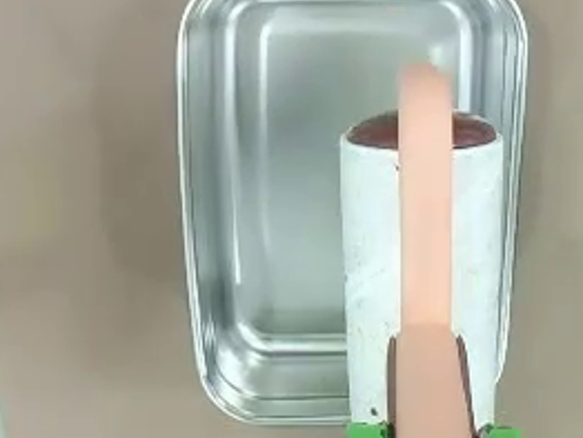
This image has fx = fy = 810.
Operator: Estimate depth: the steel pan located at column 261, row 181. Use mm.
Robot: 359 mm.
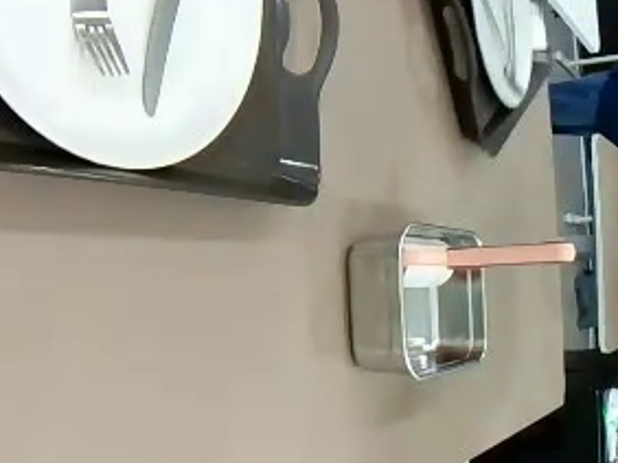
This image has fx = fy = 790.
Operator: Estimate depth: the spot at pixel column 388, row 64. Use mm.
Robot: 750 mm.
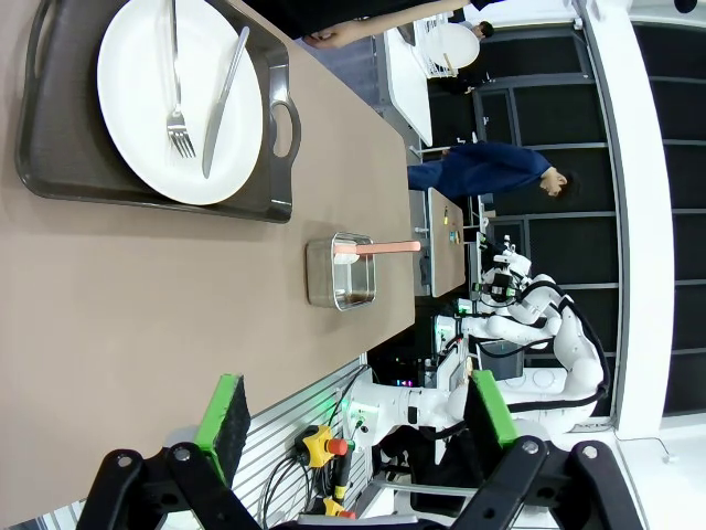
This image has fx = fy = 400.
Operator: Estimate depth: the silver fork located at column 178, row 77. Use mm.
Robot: 366 mm.
